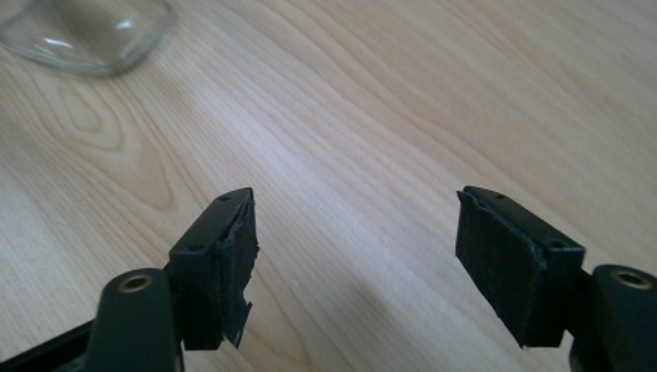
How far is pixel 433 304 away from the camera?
13.7 centimetres

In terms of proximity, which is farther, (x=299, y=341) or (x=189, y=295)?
(x=299, y=341)

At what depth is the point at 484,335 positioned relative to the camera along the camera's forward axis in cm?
13.4

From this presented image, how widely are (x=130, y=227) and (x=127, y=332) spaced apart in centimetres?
9.0

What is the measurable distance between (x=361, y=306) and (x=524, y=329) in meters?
0.069

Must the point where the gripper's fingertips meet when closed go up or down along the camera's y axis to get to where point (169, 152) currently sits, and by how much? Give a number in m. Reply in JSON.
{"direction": "up", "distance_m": 0.021}

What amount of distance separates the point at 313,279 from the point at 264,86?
10.0 centimetres

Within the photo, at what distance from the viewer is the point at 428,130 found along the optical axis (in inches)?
7.00

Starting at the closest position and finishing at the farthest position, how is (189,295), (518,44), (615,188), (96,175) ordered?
(189,295)
(96,175)
(615,188)
(518,44)

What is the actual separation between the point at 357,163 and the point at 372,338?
0.076 meters

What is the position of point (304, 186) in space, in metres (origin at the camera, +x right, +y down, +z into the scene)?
(-0.010, 0.001, 0.150)

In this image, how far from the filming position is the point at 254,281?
12.9 cm

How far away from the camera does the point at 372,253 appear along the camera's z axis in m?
0.142

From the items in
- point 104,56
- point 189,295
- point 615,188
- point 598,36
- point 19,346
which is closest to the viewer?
point 189,295

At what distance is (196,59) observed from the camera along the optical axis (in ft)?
0.563

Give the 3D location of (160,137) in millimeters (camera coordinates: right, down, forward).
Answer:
(-74, -21, 148)

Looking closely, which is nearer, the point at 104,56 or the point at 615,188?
the point at 104,56

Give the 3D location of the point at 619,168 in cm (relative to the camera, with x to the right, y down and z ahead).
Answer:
(16.5, -1.0, 19.0)

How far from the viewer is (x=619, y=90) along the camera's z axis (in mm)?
224

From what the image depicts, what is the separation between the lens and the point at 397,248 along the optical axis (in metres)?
0.145

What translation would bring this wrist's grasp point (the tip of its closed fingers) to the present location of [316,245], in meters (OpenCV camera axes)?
(-0.013, 0.018, 0.027)

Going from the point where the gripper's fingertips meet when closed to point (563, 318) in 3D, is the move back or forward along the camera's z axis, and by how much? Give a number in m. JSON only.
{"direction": "back", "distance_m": 0.045}

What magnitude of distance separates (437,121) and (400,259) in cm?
8.2

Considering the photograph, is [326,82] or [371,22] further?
[371,22]

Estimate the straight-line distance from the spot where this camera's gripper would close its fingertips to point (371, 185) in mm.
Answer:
46

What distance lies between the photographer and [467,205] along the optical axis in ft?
0.308
